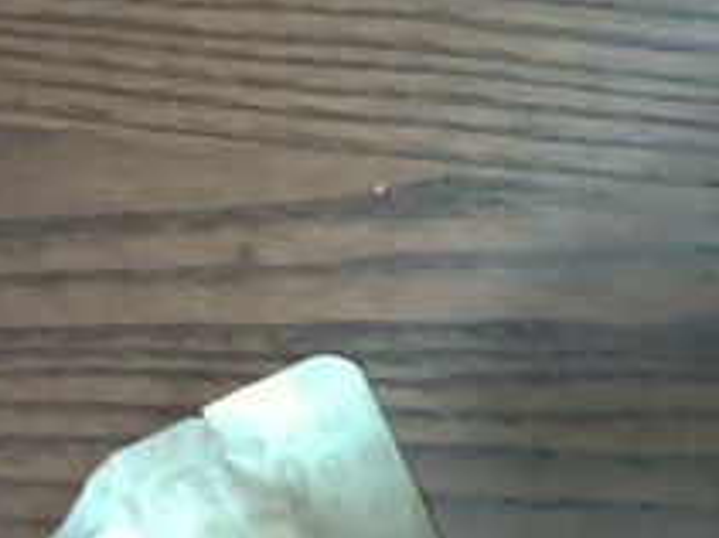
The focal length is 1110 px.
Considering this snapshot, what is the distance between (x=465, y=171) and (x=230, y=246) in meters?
0.05

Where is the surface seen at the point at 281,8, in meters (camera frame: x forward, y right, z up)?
(0.205, -0.013, 0.046)

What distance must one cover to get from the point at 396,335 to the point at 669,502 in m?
0.06

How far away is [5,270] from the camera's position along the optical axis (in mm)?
232

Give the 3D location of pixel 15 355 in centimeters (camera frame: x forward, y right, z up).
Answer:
(23.2, -6.4, -1.7)

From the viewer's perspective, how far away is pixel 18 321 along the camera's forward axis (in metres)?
0.23

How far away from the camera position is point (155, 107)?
21.6 centimetres

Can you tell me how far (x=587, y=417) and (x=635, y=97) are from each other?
0.06 m

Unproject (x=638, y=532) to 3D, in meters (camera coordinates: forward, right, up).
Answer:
(0.183, 0.048, -0.045)

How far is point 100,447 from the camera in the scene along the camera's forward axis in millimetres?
225

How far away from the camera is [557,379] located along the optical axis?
188 mm

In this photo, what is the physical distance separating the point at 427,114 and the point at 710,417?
7.1cm

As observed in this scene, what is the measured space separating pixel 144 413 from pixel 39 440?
0.95 inches

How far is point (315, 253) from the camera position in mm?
205

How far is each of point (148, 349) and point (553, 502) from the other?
3.23 inches

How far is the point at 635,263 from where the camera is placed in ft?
0.59

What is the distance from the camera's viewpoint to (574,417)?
7.36 inches

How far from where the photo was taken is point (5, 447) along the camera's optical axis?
0.767ft
